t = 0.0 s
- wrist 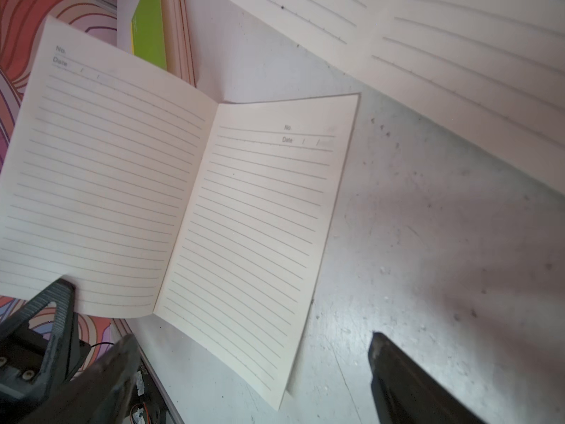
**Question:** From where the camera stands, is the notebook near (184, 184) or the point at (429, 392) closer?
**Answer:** the point at (429, 392)

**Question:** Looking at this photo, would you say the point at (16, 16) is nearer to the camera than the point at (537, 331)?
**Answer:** no

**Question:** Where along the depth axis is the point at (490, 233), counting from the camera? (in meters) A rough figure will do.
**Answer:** 0.11 m

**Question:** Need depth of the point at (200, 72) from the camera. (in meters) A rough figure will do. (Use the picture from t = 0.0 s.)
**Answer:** 0.27 m

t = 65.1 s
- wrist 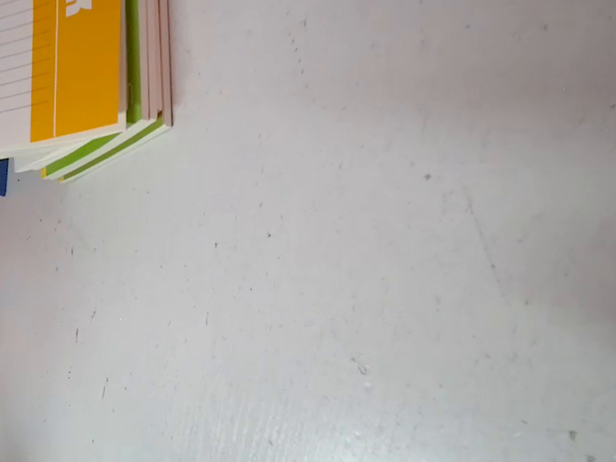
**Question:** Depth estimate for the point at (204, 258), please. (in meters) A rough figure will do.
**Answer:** 0.25 m

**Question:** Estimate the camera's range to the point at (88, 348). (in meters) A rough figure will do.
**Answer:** 0.33 m

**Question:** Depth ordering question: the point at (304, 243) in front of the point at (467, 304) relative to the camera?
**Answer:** no

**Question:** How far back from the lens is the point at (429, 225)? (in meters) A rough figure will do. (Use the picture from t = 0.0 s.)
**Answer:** 0.12 m

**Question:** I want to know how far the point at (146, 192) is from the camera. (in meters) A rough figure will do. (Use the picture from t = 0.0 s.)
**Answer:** 0.21 m

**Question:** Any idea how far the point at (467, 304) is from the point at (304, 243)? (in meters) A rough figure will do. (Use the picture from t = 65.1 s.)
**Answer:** 0.07 m

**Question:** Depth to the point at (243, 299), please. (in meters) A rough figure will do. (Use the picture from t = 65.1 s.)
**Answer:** 0.23 m

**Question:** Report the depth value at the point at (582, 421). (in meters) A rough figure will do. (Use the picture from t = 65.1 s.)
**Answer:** 0.15 m

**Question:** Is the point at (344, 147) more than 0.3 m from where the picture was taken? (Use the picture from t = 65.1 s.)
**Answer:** no

